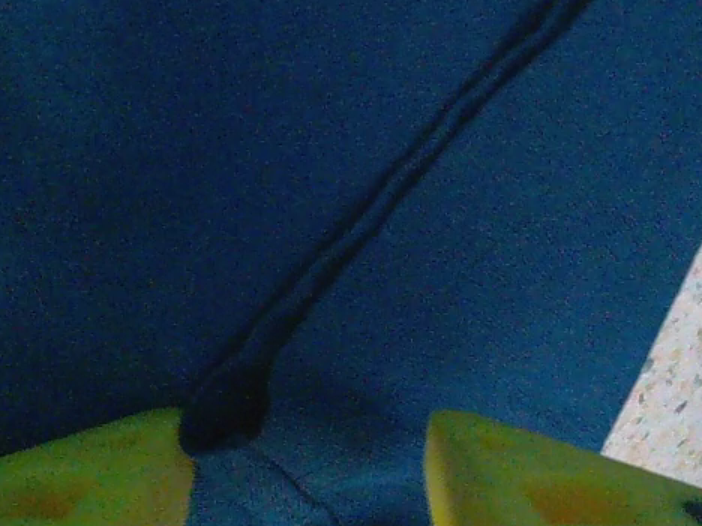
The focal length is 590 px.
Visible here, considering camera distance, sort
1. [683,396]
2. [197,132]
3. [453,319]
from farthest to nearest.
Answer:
[683,396], [453,319], [197,132]

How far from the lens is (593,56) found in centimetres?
8.9

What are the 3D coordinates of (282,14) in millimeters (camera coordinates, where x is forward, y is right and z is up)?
(69, -8, 31)

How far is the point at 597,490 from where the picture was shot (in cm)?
7.3

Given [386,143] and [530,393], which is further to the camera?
[530,393]

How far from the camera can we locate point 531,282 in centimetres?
10.1

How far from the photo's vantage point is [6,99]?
0.062 meters

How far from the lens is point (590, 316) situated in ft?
0.364

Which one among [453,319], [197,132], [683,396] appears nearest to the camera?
[197,132]

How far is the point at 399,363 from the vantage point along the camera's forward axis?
0.098 m

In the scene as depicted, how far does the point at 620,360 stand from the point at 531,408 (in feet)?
0.071

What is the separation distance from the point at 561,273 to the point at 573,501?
3.9 centimetres

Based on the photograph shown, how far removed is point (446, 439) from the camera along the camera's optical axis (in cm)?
8.3

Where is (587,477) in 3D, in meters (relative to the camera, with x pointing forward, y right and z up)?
(0.074, 0.028, -0.025)

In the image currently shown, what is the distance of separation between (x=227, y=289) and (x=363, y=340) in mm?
24

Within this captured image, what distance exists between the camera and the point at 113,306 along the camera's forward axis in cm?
7.7

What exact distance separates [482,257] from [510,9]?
0.122ft

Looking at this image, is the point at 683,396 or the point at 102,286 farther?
the point at 683,396

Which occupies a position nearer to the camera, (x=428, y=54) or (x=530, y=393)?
(x=428, y=54)

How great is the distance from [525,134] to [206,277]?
0.171 ft

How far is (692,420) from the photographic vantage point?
15.2 centimetres

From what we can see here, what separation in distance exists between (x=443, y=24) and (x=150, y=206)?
46mm

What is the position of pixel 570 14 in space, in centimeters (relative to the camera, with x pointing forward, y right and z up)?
(8.5, 3.2, 3.6)
